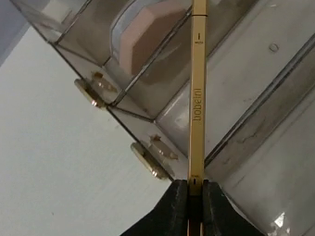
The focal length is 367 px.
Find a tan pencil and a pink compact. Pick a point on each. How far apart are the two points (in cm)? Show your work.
Tan pencil: pixel (198, 57), depth ≈ 14.9 cm
Pink compact: pixel (144, 38), depth ≈ 25.4 cm
Gap across the image ≈ 5.2 cm
Depth gap = 25.4 - 14.9 = 10.5 cm
Distance = sqrt(gap across the image^2 + depth gap^2) = sqrt(5.2^2 + 10.5^2) = 11.7 cm
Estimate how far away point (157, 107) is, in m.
0.303
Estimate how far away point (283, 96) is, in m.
0.235
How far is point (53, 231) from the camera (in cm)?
33.8
